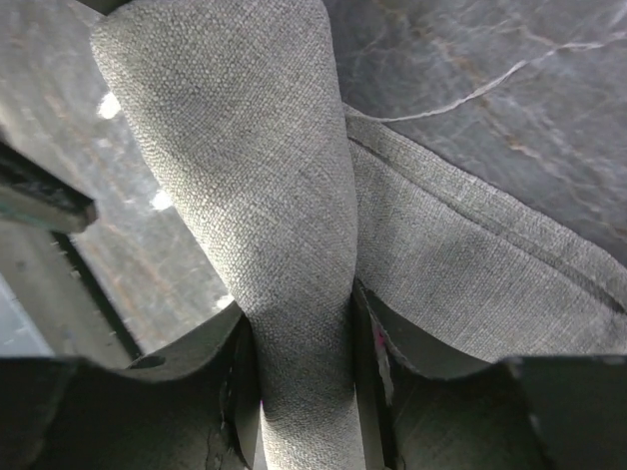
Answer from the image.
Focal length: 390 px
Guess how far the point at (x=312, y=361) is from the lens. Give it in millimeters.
111 mm
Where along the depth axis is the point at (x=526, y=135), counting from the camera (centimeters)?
11 cm
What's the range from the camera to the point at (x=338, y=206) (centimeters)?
11 cm
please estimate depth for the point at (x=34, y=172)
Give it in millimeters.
68 mm
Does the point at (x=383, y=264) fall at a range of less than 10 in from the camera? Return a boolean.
true
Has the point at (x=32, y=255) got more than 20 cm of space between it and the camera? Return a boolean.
true
